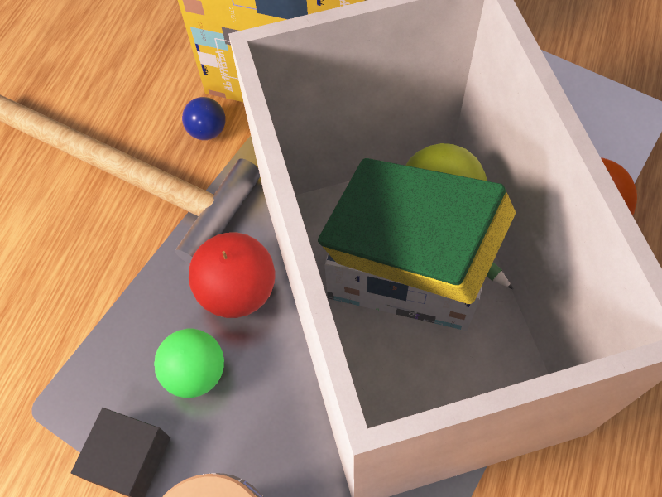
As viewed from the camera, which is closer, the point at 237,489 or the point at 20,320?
the point at 237,489

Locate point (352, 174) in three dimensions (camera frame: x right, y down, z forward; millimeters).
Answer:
(20, -71, 688)

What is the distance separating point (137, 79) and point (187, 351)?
1.121ft

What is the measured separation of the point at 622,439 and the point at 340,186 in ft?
1.094

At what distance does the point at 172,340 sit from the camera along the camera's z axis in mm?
578

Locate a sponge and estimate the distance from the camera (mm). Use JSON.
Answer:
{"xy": [419, 227], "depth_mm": 467}

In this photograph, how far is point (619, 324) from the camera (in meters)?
0.456

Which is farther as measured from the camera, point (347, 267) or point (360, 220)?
point (347, 267)

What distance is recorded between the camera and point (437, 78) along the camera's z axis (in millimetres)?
594

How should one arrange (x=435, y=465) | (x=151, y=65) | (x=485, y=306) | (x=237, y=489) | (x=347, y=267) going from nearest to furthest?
1. (x=237, y=489)
2. (x=435, y=465)
3. (x=347, y=267)
4. (x=485, y=306)
5. (x=151, y=65)

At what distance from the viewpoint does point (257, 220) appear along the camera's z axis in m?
0.684

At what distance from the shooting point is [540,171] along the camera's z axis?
20.12 inches

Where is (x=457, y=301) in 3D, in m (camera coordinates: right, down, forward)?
(0.101, 0.043, 0.575)

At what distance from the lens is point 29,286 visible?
66.2 cm

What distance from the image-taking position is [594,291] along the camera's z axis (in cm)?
47.8

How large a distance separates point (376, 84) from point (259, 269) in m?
0.179

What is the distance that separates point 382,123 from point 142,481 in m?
0.356

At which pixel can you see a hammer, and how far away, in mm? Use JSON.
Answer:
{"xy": [144, 174], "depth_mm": 682}

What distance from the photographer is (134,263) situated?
66.9 centimetres
